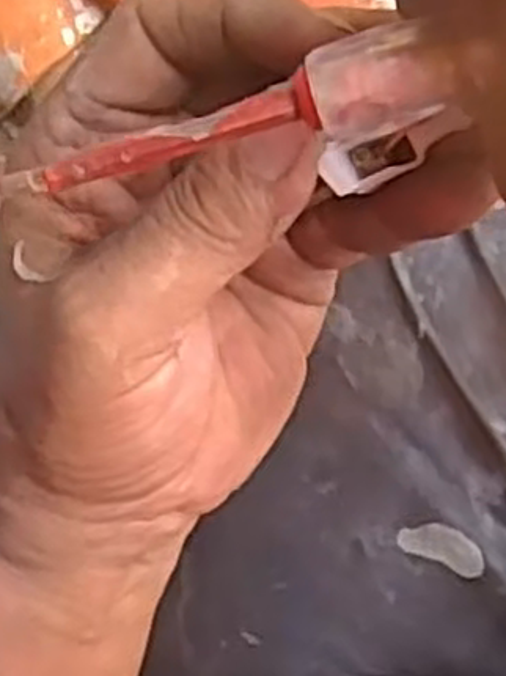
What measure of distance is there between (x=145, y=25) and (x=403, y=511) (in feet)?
0.582

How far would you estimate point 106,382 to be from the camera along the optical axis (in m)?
0.229

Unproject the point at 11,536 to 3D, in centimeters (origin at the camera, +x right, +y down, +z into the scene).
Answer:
(-5.8, 4.7, 26.7)

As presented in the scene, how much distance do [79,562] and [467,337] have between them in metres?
0.139

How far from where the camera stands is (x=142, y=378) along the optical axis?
0.230m

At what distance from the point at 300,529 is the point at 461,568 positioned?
50 millimetres

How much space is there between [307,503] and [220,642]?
0.054m

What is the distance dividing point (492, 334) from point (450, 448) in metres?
0.037

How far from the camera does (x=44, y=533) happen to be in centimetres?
26.4

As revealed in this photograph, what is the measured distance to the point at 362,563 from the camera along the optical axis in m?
0.351

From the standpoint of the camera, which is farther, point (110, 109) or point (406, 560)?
point (406, 560)

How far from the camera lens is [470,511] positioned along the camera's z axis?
346 mm

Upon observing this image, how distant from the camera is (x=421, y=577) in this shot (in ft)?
1.145

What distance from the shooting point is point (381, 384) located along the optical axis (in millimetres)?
343

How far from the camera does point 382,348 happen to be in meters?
0.343

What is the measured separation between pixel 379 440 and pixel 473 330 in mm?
45

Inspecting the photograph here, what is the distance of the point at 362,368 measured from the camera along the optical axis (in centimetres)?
34.4

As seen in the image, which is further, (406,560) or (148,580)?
(406,560)

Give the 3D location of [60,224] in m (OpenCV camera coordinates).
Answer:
(-0.044, -0.026, 0.248)

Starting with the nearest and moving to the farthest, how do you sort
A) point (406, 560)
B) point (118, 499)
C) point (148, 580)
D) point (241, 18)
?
1. point (241, 18)
2. point (118, 499)
3. point (148, 580)
4. point (406, 560)

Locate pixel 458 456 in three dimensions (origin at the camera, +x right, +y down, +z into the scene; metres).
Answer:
(0.062, 0.035, 0.344)

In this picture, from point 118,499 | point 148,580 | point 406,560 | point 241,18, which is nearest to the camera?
point 241,18
